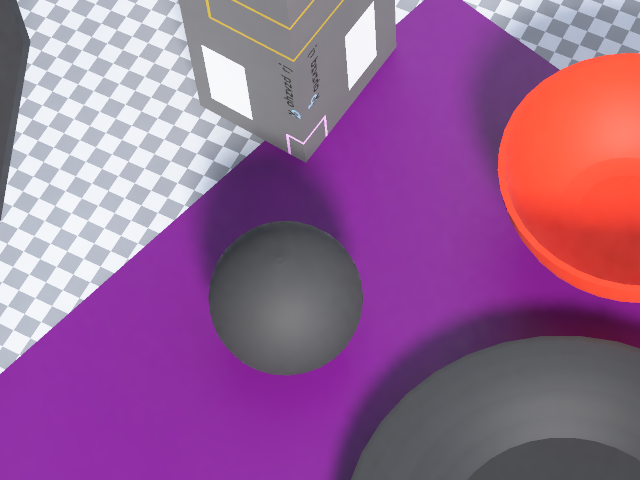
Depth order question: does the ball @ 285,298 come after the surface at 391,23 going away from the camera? no
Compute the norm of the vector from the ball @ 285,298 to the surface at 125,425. 0.101m
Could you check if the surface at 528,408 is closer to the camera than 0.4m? no
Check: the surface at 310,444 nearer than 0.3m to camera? no
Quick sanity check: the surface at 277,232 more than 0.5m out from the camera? yes
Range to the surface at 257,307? 0.720m
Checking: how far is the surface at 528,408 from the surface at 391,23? 0.204m
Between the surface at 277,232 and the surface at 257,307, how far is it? 0.035m
